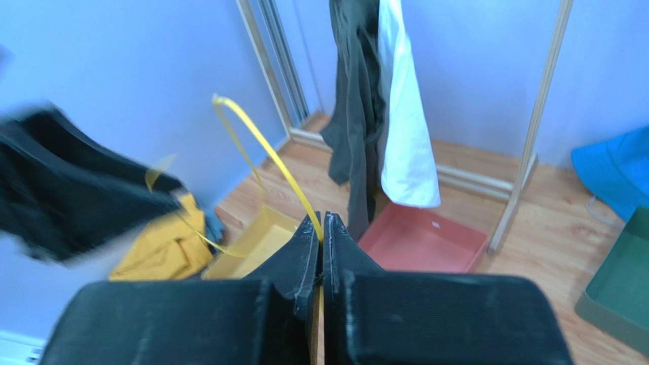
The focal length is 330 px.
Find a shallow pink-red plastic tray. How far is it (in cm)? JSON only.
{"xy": [413, 240], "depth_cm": 64.1}
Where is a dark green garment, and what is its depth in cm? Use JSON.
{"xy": [350, 133], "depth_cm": 46.4}
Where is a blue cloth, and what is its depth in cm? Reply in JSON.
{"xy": [611, 161], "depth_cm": 55.9}
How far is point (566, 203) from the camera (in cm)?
61.8
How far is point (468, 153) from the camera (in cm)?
77.3
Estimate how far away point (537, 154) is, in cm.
69.3
